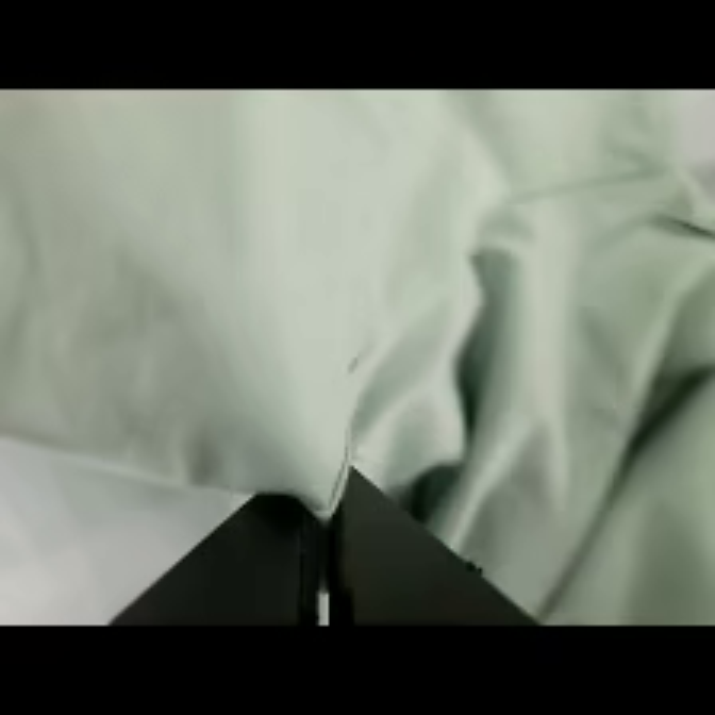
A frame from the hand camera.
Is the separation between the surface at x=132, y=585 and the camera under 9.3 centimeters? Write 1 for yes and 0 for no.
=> 0
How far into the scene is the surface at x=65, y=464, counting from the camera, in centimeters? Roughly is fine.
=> 19 centimeters
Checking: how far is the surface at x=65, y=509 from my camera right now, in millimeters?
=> 191 millimeters
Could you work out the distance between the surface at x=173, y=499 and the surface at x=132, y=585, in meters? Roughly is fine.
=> 0.03 meters
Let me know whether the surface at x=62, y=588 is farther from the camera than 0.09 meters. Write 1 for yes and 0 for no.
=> 1
